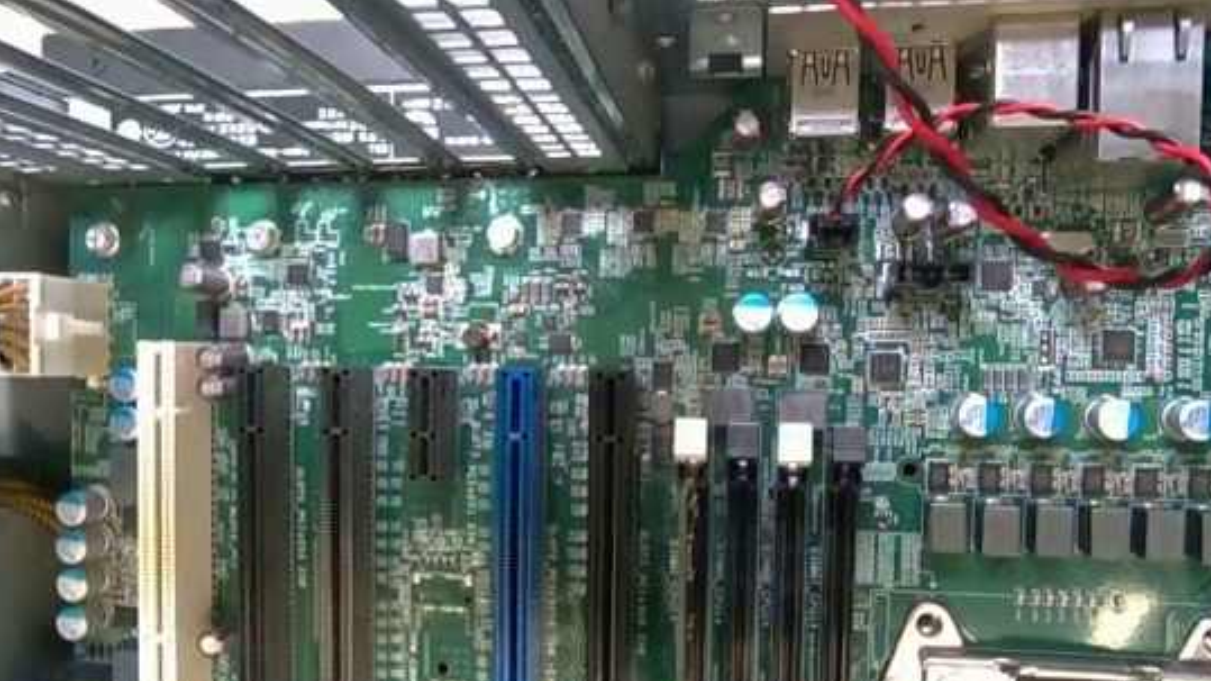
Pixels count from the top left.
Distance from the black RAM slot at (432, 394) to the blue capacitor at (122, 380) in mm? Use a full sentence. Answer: Measured in 3D, the distance from the blue capacitor at (122, 380) to the black RAM slot at (432, 394) is 76 mm.
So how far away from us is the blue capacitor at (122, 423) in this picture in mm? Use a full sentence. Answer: The blue capacitor at (122, 423) is at a depth of 205 mm.
